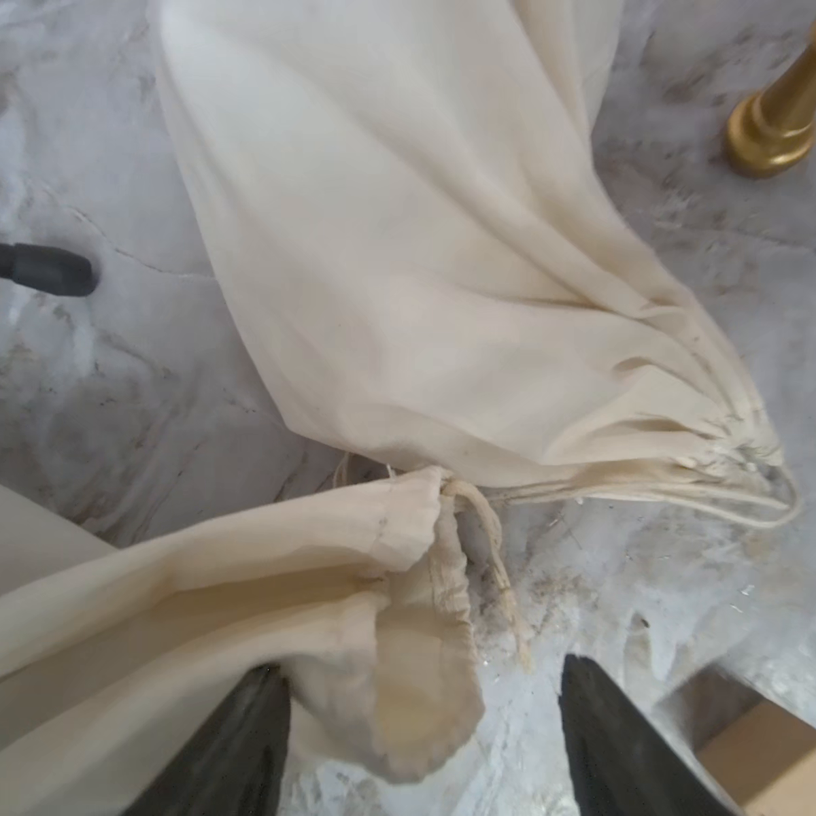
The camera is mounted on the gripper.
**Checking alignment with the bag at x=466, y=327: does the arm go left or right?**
Right, I think.

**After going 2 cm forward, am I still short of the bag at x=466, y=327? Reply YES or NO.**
YES.

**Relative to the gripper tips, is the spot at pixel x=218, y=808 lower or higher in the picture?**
In the picture, the spot at pixel x=218, y=808 appears lower than the gripper tips.

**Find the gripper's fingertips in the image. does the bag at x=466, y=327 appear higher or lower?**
In the image, the bag at x=466, y=327 appears higher than the gripper's fingertips.

